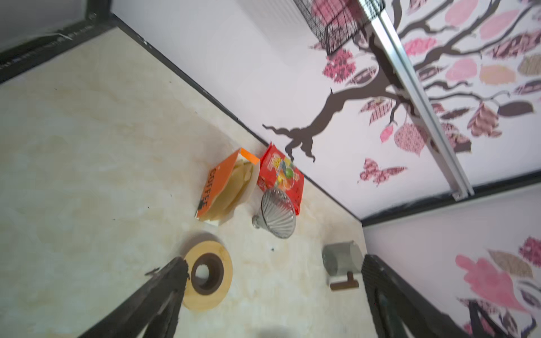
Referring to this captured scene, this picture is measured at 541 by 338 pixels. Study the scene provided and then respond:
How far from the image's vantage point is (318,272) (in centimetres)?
56.8

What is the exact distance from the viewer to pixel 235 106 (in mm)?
594

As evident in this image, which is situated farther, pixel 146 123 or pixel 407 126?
pixel 407 126

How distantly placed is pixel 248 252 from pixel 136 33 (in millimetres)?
568

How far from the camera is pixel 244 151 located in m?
0.39

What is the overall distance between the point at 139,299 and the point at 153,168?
34.6 cm

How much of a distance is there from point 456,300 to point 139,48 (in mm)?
1179

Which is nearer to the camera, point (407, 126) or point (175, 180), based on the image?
point (175, 180)

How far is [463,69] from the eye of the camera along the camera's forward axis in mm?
460

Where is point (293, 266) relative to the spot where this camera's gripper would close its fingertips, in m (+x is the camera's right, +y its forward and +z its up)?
(0.054, 0.411, -0.214)

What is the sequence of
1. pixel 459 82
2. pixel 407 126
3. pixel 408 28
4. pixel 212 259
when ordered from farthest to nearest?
1. pixel 407 126
2. pixel 459 82
3. pixel 408 28
4. pixel 212 259

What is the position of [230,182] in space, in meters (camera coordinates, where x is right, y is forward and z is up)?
(-0.084, 0.371, -0.040)

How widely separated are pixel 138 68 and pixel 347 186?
32.06 inches

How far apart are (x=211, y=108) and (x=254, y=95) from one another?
130 mm

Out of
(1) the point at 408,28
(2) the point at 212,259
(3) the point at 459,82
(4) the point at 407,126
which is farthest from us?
(4) the point at 407,126

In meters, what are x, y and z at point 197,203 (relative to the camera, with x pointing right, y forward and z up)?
(-0.159, 0.392, -0.082)

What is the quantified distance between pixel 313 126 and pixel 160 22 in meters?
0.49

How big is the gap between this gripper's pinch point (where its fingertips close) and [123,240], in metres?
0.31

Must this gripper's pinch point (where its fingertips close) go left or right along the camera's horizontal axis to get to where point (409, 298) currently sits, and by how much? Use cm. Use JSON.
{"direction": "right", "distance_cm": 4.8}

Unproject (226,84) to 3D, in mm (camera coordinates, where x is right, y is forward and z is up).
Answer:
(-136, 547, 206)

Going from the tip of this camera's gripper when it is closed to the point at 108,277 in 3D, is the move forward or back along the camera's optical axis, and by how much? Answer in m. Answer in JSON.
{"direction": "forward", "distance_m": 0.167}

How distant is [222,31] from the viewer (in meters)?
0.46

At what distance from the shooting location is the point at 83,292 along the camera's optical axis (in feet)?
0.79

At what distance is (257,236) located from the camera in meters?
0.47

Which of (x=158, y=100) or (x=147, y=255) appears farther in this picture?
(x=158, y=100)

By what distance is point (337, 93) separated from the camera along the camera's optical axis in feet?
1.80

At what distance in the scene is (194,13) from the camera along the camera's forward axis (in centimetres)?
43.4
